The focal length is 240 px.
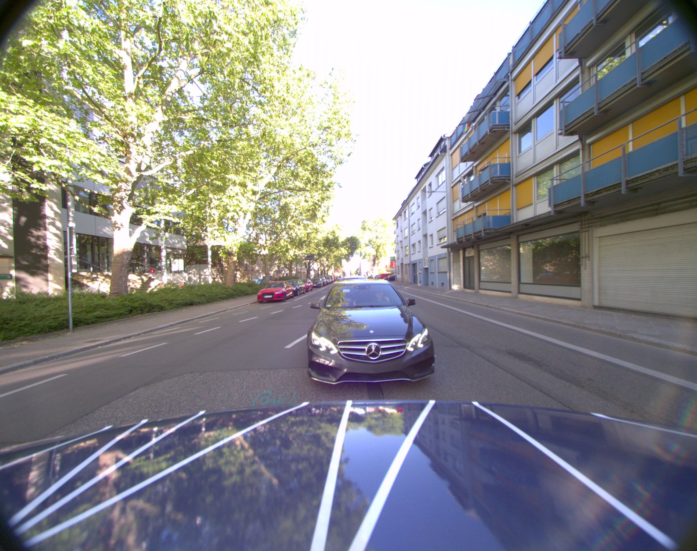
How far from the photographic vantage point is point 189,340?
7.12 m

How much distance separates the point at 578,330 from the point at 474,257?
11317 mm

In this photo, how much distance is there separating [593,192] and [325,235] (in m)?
31.2

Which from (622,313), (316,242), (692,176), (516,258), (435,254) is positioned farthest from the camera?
(316,242)

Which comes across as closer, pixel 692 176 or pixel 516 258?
pixel 692 176

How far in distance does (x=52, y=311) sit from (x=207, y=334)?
15.7ft

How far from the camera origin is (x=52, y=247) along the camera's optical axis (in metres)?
13.7

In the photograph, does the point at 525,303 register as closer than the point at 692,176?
No

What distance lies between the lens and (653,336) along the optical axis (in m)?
5.80

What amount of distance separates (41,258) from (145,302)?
859 centimetres

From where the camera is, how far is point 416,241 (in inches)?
1311

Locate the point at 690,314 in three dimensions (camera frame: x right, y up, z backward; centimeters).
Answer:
(886, -95, -637)

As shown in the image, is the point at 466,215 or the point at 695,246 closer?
the point at 695,246

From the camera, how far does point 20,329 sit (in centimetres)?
650

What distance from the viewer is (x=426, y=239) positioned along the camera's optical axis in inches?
1181

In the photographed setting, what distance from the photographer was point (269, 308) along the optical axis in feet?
46.2

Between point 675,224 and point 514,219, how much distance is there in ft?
21.5

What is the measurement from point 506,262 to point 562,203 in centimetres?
919

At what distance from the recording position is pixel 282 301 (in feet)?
53.4

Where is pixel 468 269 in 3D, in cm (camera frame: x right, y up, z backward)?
(896, 63, -1856)

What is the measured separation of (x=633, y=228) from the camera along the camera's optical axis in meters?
7.60

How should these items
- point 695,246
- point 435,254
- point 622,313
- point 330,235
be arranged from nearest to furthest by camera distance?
point 695,246, point 622,313, point 435,254, point 330,235

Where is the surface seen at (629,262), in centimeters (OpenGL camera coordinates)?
(883, 48, -772)
